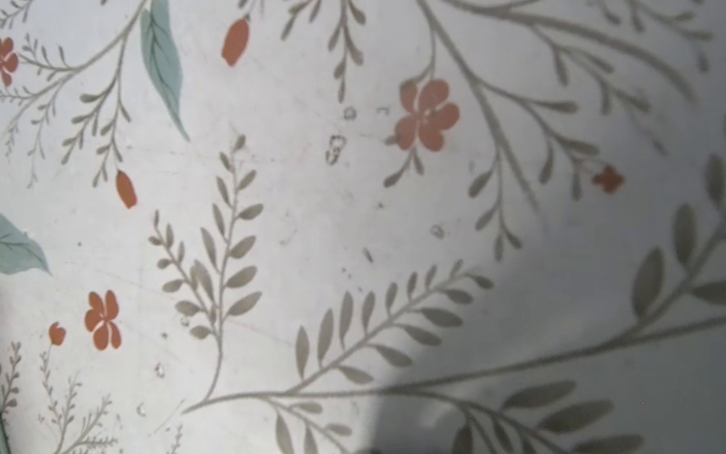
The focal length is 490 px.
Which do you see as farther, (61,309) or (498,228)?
(61,309)

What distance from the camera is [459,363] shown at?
90 mm

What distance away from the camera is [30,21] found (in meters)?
0.143

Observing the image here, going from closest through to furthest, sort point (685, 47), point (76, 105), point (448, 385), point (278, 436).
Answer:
point (685, 47) < point (448, 385) < point (278, 436) < point (76, 105)

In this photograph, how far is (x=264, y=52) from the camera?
0.104m

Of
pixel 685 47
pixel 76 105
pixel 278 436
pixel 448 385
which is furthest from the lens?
pixel 76 105

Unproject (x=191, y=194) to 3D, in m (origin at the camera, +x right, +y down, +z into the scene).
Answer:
(-0.041, -0.007, 0.119)

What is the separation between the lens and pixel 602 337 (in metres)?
0.078

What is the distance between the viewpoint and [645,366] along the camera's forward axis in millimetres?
75

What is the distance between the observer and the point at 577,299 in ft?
0.258

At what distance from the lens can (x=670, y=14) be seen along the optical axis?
68mm

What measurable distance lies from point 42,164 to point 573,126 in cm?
14.6

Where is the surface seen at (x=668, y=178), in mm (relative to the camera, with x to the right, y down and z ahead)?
(46, -7, 71)

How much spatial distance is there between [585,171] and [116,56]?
0.379 feet

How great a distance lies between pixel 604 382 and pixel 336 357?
52 mm

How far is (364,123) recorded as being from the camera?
94 mm

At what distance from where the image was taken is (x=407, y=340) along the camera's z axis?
9.5cm

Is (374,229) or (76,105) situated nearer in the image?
(374,229)

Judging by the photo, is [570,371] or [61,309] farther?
[61,309]

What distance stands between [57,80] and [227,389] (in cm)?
9.3

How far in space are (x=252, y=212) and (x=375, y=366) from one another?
0.042 meters

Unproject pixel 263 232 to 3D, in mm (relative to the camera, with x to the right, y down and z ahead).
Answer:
(-22, 1, 110)

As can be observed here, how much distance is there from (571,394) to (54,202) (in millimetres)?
144
